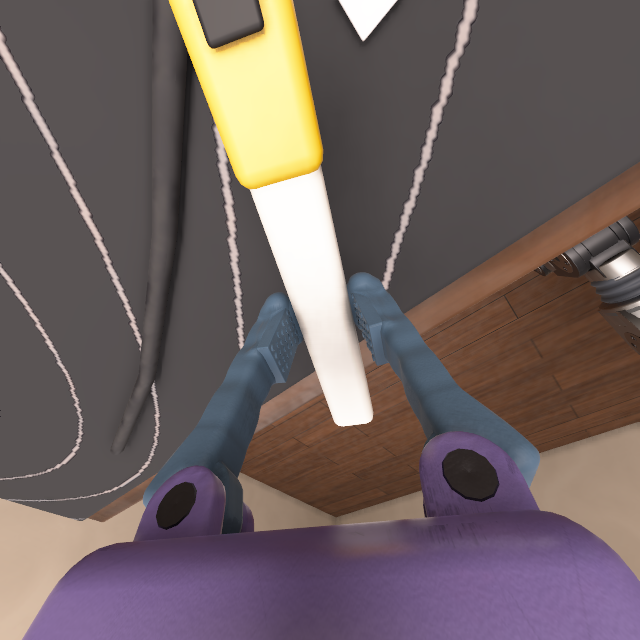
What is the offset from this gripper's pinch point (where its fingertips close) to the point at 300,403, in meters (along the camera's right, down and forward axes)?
(-0.027, 0.113, 0.192)

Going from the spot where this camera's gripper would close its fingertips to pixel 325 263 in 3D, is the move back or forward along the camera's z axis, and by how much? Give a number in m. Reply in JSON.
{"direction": "back", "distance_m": 0.028}

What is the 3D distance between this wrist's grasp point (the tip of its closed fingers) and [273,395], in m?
0.19

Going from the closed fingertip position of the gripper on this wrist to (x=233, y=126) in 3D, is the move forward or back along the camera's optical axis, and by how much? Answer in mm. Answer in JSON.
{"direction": "back", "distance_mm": 57}

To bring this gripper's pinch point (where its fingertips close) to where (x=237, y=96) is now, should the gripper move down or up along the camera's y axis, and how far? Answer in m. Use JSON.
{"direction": "up", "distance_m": 0.059}

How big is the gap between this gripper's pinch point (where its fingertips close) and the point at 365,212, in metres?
0.09

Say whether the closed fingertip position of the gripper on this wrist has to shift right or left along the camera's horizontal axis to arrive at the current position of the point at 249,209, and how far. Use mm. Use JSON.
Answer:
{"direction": "left", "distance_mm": 51}

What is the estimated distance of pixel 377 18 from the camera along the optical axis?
123mm

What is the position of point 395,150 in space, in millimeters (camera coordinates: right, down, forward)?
(46, -104, 157)

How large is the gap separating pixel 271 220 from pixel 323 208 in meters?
0.02

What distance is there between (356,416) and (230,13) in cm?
17.9

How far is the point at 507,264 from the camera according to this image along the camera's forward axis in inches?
8.52

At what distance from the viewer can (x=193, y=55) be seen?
0.07m

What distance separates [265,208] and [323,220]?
0.02m

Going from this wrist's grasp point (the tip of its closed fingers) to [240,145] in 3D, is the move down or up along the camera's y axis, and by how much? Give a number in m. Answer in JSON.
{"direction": "up", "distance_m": 0.049}

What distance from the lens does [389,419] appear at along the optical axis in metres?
1.49

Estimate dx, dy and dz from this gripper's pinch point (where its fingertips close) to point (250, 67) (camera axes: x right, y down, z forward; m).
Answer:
(-0.021, -0.064, -0.064)

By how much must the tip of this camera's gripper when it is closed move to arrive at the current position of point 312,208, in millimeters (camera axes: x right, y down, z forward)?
(-5, -35, -40)

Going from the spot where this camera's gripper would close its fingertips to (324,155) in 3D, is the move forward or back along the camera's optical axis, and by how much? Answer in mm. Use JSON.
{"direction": "forward", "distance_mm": 24}

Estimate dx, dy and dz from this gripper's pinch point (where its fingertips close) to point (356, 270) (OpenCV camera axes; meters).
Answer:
(0.027, -0.032, 0.066)
